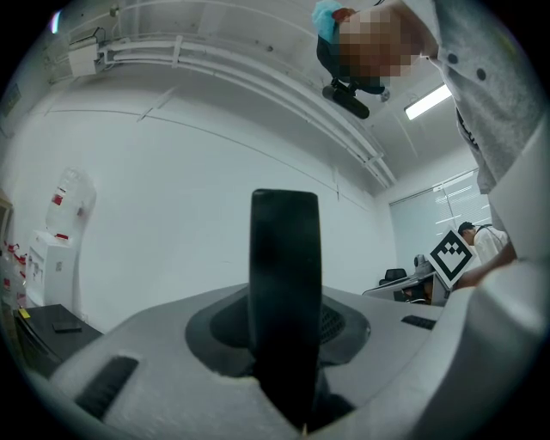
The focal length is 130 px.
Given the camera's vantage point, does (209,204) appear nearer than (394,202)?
Yes

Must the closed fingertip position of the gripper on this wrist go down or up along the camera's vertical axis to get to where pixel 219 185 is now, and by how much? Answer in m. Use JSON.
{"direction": "up", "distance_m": 0.327}

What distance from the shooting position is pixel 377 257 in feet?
6.417

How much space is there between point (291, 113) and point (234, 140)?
1477mm

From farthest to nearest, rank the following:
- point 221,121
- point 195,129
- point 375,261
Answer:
point 375,261, point 221,121, point 195,129

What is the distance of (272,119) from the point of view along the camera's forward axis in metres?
1.581

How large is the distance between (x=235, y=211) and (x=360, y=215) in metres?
1.992

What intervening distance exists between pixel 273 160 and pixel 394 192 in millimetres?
2647

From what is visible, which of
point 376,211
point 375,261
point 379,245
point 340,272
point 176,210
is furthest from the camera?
point 376,211

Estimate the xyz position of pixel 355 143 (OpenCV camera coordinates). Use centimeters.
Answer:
(118.0, -112.2, 158.7)

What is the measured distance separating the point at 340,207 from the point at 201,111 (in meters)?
2.096

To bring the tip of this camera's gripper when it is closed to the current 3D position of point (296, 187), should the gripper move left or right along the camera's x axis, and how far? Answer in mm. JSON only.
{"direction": "right", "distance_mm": 223}

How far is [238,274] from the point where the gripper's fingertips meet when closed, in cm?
86.4

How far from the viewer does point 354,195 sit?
2.042 metres

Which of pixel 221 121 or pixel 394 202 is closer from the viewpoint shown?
pixel 221 121

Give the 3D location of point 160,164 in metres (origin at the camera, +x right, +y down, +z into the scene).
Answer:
(-0.891, -0.427, 0.765)

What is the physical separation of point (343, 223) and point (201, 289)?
67.05 inches

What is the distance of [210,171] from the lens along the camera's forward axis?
3.134 feet

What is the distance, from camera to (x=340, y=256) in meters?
1.430

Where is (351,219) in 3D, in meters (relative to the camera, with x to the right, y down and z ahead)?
(1.112, 0.000, 1.758)

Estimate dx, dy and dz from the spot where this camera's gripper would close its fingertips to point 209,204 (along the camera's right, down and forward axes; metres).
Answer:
(-0.495, -0.168, 0.781)

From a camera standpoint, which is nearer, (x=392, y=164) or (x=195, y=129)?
(x=195, y=129)

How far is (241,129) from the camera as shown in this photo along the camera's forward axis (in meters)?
1.247

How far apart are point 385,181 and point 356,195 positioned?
0.889m

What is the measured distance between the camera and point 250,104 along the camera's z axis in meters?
1.465

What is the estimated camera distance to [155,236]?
0.658 m

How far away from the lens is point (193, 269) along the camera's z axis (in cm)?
72.9
